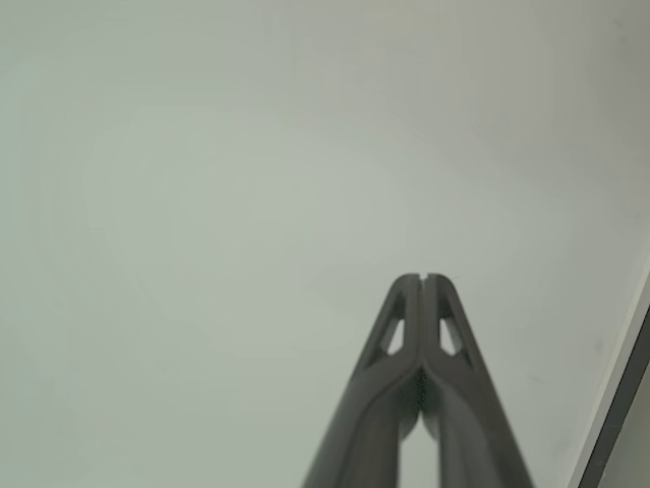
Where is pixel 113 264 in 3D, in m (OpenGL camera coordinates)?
(-0.300, -0.030, -0.784)

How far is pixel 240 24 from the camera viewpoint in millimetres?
609

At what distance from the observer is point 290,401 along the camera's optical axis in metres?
0.88

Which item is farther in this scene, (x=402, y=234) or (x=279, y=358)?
(x=279, y=358)

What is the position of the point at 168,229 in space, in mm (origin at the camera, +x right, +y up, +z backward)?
(-215, 19, -748)

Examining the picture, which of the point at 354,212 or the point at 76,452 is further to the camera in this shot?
the point at 76,452

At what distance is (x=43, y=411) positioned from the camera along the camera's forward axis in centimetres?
93.6

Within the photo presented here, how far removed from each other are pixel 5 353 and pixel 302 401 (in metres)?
0.47

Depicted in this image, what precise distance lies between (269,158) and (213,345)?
1.092ft

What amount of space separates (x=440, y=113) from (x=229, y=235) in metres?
0.34

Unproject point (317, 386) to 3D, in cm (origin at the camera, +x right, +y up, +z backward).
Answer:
(-1.3, -24.3, -85.8)

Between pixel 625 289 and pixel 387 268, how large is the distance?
1.240 ft

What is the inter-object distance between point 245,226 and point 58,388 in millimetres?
457

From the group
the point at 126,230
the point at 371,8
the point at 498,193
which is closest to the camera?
the point at 371,8

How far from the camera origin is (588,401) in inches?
32.00

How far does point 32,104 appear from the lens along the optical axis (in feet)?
2.25

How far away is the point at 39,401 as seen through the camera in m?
0.93

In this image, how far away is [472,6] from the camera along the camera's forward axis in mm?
561

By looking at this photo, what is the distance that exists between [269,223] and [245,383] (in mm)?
305

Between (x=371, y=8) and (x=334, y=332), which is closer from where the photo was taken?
(x=371, y=8)

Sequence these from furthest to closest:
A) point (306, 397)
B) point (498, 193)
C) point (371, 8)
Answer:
point (306, 397), point (498, 193), point (371, 8)

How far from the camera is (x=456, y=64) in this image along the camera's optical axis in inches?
23.35

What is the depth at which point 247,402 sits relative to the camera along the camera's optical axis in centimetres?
88.9
